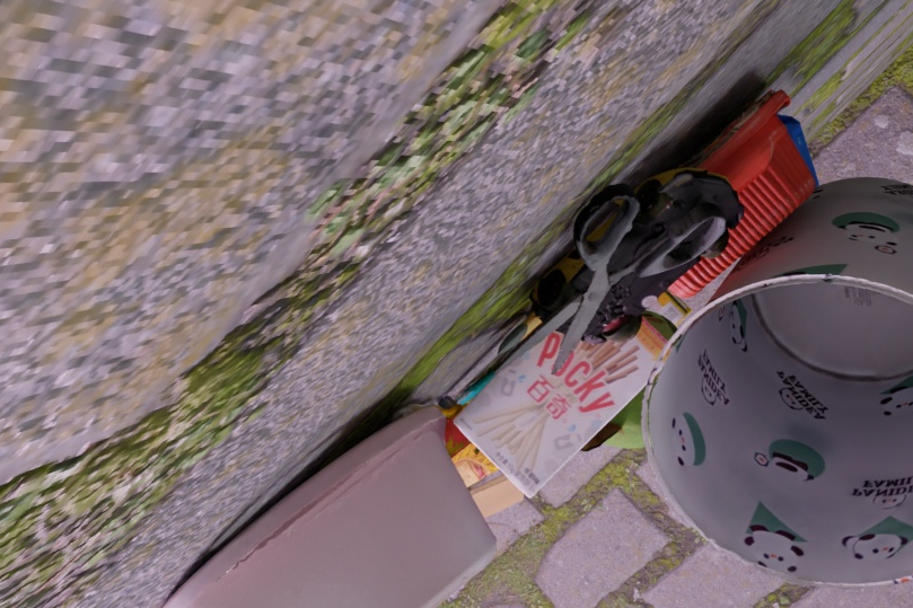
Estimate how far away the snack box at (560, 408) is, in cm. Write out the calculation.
Edges: (498, 467), (652, 321)
Actual size ~ 15.8 cm
Apparent size = sqrt((652 - 498)**2 + (467 - 321)**2) = 212 px
Focal length ~ 1040 px
Depth = focal length * actual size / apparent size = 1040 * 15.8 / 212 = 77.5 cm
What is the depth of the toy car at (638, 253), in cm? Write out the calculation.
Edges: (542, 325), (713, 173)
Actual size ~ 14.4 cm
Apparent size = sqrt((713 - 542)**2 + (325 - 173)**2) = 229 px
Depth = focal length * actual size / apparent size = 1040 * 14.4 / 229 = 65.4 cm
